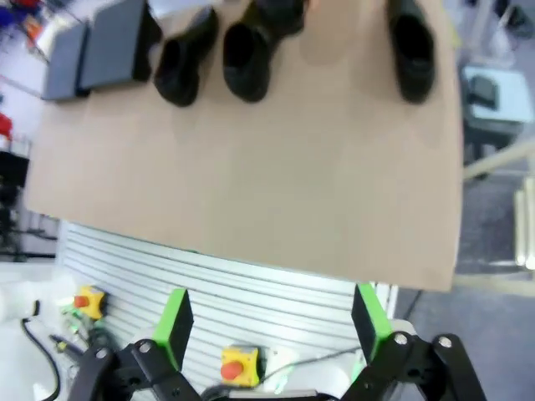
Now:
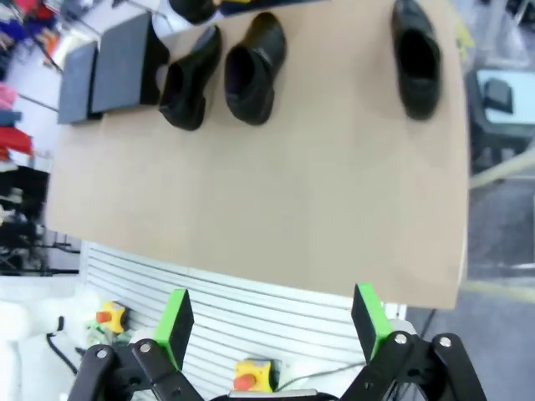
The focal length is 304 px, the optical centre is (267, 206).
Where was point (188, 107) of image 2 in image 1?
[181, 82]
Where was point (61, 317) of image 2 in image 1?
[37, 301]
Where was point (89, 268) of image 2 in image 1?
[67, 251]
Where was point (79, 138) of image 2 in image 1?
[64, 116]
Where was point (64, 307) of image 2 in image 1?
[41, 292]
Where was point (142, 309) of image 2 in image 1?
[121, 293]
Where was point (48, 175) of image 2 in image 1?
[25, 159]
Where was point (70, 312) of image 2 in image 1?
[47, 297]
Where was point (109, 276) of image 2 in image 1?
[88, 260]
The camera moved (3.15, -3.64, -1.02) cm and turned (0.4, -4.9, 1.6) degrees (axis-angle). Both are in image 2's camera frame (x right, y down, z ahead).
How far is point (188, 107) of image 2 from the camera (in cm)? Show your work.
Same point in image 1: (181, 82)
Lens distortion: too large to triangulate
Depth ≈ 57.0 cm
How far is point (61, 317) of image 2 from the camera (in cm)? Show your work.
Same point in image 1: (37, 301)
Lens distortion: too large to triangulate
Depth ≈ 73.1 cm
